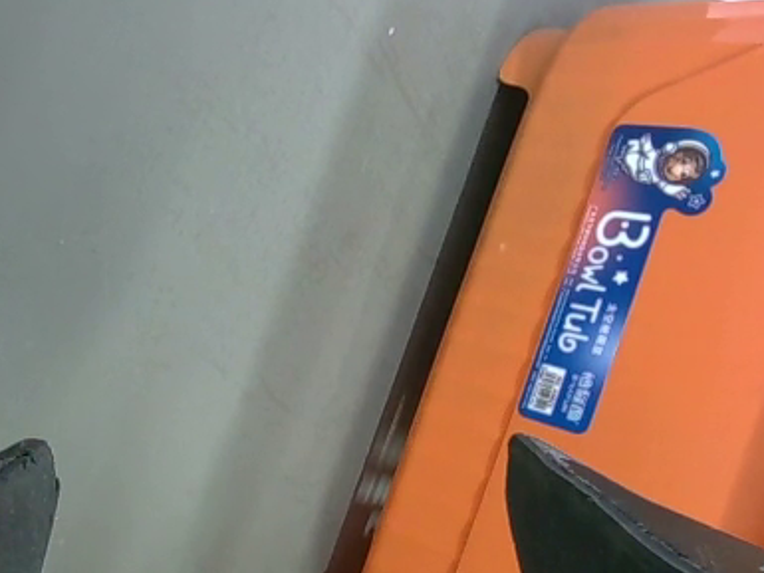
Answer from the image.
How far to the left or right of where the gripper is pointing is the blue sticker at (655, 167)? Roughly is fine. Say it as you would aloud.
right fourteen centimetres
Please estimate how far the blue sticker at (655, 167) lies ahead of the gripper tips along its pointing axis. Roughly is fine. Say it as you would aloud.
sixteen centimetres
